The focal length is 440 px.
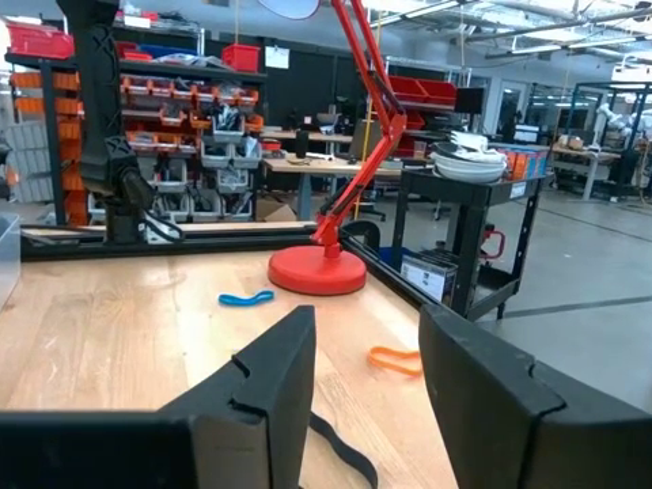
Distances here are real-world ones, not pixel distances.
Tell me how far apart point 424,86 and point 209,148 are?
342.9 centimetres

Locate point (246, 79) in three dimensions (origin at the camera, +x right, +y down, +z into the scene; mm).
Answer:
(-389, -805, 2142)

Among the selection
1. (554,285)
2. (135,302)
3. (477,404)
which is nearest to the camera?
(477,404)

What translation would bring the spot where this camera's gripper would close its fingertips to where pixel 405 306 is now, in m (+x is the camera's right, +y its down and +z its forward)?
(0.097, 0.064, 0.483)

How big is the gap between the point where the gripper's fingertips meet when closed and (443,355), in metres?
0.025

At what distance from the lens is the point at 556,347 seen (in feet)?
7.324

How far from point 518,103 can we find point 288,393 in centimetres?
639.6

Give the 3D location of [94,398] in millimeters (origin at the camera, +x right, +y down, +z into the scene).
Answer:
(-194, 129, 364)

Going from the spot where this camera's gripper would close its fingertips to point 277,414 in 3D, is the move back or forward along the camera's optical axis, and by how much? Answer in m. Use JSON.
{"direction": "back", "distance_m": 0.045}

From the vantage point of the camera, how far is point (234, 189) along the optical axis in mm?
2242

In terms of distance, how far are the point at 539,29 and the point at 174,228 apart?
596.4cm

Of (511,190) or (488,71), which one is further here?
(488,71)

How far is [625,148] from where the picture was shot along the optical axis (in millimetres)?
5581

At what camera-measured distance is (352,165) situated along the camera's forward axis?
2561 millimetres

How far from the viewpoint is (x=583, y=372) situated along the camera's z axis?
2.013 meters

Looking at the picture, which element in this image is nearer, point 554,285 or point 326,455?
point 326,455

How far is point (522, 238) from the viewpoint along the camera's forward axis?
2.446m

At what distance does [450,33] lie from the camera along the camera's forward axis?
5475mm

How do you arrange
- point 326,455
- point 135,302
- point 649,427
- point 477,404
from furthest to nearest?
point 135,302, point 326,455, point 477,404, point 649,427

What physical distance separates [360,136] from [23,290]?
2.284 metres

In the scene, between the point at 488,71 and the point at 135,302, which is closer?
the point at 135,302

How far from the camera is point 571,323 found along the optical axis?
2.506 meters

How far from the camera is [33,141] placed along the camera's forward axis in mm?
2330

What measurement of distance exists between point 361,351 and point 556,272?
3.342 m

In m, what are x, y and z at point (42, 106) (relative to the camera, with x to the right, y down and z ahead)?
(-1.490, -0.725, 2.284)

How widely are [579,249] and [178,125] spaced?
142.09 inches

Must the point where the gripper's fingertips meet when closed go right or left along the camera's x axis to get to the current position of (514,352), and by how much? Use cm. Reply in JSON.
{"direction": "right", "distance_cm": 2.4}
